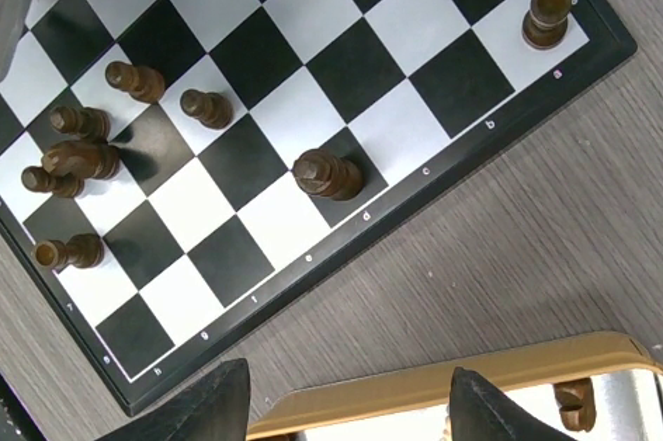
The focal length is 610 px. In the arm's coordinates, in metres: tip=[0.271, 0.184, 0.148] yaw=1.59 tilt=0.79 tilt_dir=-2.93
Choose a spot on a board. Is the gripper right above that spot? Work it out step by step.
Board: pixel (377, 66)
Spot straight below the gripper: (406, 314)
Error right in the picture ≈ -0.012 m
Error up in the picture ≈ 0.107 m
Picture right, in the arm's axes = (cos(yaw), sin(yaw)) = (cos(1.59), sin(1.59)) = (-0.019, 1.000)
Picture up, in the arm's axes = (-sin(yaw), cos(yaw)) = (-1.000, -0.019)
Move = error right × picture right + error up × picture up = -0.012 × (-0.019, 1.000) + 0.107 × (-1.000, -0.019) = (-0.107, -0.014) m
Target = tip + move = (0.271, 0.184) + (-0.107, -0.014) = (0.164, 0.170) m
Length of the move = √((-0.107)² + (-0.014)²) = 0.108 m
Lined up (within 0.02 m)? 0.108 ≥ 0.02, so no
